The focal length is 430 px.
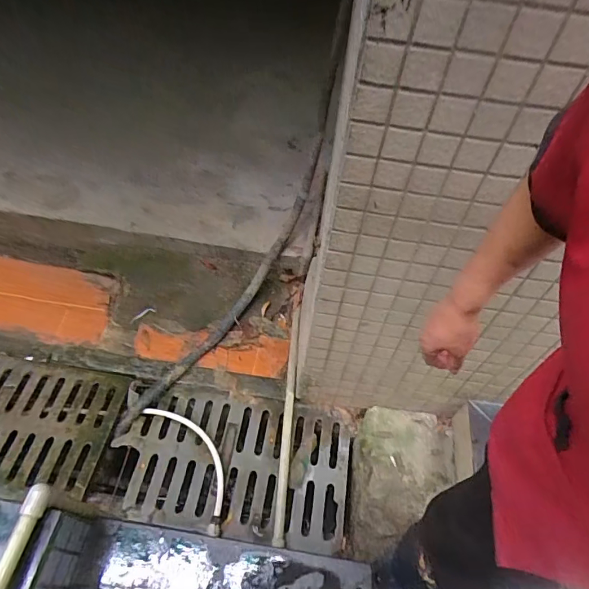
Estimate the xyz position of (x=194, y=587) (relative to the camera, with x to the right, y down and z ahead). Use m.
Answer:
(-0.180, 0.526, 0.772)

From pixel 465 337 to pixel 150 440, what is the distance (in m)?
0.989

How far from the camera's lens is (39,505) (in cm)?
65.9

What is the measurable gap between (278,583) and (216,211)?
1.119 metres

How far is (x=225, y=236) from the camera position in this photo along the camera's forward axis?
1.432 m

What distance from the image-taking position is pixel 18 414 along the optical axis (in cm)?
124.8

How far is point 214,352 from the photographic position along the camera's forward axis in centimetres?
135.8

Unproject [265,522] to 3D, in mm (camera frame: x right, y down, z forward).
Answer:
(-75, 591, 1116)

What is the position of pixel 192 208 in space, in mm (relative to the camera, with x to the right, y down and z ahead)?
(-351, -297, 1482)

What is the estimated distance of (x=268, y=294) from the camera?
143.9 centimetres

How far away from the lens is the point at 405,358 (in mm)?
1020

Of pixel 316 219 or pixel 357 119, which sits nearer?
pixel 357 119

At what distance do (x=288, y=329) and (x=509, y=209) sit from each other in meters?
1.052

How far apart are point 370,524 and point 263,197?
1137 mm

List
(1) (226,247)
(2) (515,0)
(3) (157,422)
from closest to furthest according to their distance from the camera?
(2) (515,0), (3) (157,422), (1) (226,247)

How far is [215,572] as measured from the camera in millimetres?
778

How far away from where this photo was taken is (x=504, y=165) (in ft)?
1.896

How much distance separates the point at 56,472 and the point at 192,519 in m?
0.435

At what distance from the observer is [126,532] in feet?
2.631

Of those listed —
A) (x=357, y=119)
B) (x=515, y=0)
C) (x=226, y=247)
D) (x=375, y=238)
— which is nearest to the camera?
(x=515, y=0)

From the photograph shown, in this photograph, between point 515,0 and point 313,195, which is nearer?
point 515,0

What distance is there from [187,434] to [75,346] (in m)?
0.472

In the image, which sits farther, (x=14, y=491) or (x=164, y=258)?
(x=164, y=258)
